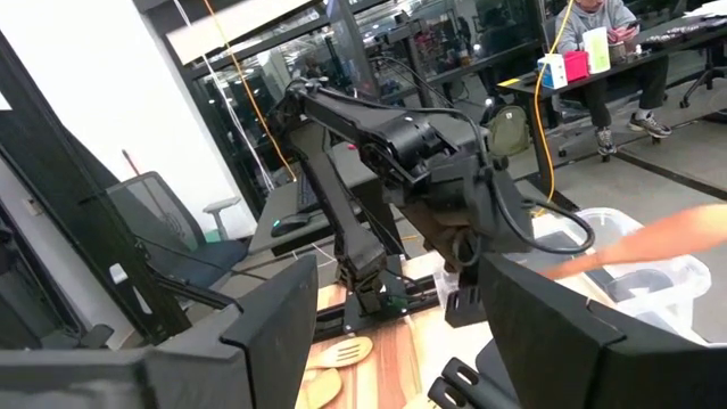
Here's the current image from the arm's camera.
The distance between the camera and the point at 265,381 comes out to 6.5cm.
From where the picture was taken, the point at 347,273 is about 66.1cm away.
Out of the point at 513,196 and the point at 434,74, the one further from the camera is the point at 434,74.
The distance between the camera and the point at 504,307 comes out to 8.9cm.
